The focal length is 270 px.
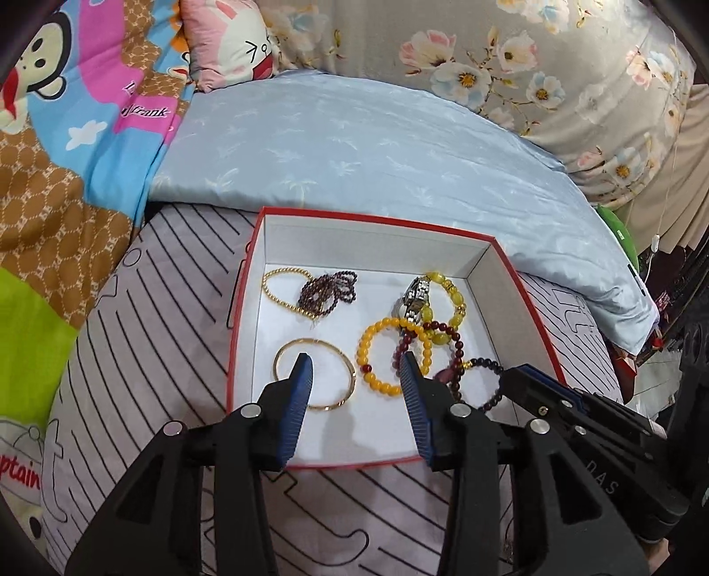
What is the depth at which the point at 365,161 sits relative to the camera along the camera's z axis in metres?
0.351

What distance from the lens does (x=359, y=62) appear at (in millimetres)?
703

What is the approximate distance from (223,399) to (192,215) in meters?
0.211

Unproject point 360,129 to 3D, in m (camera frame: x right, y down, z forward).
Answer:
(0.010, -0.289, 0.436)

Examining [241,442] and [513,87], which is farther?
[513,87]

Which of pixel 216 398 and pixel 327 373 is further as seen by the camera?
pixel 327 373

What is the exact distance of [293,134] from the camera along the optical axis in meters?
0.362

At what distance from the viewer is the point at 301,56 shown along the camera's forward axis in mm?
682

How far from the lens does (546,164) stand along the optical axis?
2.653 feet

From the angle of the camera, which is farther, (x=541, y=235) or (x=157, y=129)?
(x=541, y=235)

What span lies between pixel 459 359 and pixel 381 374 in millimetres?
70

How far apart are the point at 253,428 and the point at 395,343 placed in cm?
16.6

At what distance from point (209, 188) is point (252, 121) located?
0.211m

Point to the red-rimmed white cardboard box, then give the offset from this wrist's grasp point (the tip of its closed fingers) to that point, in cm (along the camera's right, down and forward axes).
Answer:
(501, 270), offset (14.5, -5.2, 11.1)

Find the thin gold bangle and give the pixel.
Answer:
(316,375)

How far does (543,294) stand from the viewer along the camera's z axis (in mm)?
316

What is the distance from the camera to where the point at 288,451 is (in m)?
0.071

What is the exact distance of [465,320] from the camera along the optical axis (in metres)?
0.257

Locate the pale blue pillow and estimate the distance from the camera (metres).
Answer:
(355, 151), 0.365 metres

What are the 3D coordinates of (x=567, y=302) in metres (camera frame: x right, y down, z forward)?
(0.323, 0.022, 0.322)

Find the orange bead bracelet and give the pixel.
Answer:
[377, 350]
